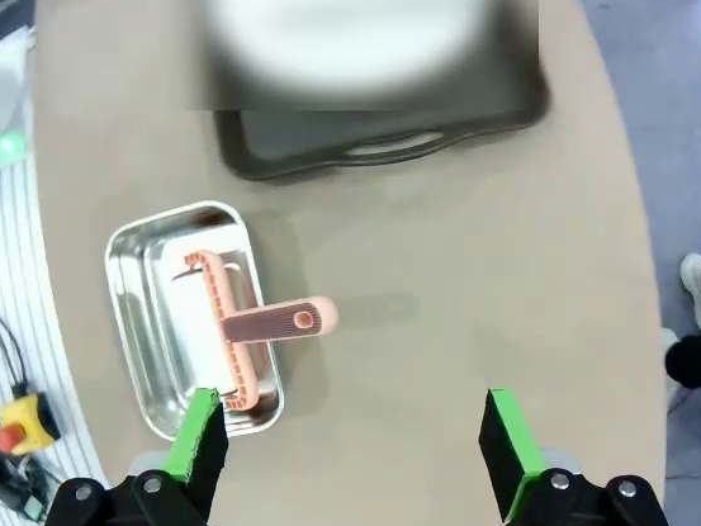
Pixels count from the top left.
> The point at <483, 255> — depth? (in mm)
386 millimetres
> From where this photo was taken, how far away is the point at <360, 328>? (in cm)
39.3 centimetres
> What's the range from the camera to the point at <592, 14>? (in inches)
47.2 inches
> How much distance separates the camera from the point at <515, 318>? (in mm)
384 millimetres
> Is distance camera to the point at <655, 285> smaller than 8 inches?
no
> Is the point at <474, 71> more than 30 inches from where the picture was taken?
no
